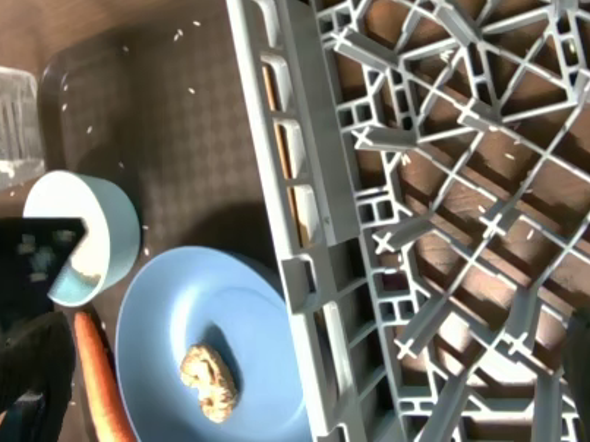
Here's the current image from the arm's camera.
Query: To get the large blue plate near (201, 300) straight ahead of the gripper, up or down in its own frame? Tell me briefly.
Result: You'd move down.
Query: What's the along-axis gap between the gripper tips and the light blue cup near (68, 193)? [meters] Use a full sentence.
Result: The gripper's remaining advance to be level with the light blue cup near (68, 193) is 0.303 metres.
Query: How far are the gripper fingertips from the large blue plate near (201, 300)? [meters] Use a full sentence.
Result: The large blue plate near (201, 300) lies roughly 0.323 metres from the fingertips.
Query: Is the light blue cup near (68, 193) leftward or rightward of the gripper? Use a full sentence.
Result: For alignment with the light blue cup near (68, 193), the direction of travel is left.
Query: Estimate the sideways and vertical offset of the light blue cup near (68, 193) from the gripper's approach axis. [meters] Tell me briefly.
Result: You'd move 0.229 metres to the left and 0.118 metres down.
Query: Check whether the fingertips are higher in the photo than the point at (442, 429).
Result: Yes.
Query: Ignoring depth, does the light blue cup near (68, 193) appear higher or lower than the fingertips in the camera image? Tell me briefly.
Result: The light blue cup near (68, 193) is higher in the camera image.
